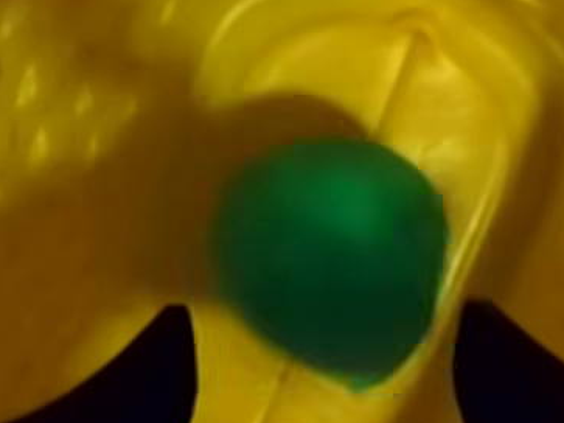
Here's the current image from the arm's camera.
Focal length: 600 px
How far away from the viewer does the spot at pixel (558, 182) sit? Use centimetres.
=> 18.2 cm
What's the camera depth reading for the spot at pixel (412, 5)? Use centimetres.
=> 18.7 cm
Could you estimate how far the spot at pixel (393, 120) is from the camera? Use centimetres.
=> 19.6 cm
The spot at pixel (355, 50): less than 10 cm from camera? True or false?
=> False
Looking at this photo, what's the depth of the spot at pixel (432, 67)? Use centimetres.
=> 19.2 cm
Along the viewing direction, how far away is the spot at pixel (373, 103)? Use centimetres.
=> 19.6 cm
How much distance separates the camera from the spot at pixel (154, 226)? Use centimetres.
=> 21.2 cm
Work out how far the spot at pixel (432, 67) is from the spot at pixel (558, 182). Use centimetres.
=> 5.7 cm
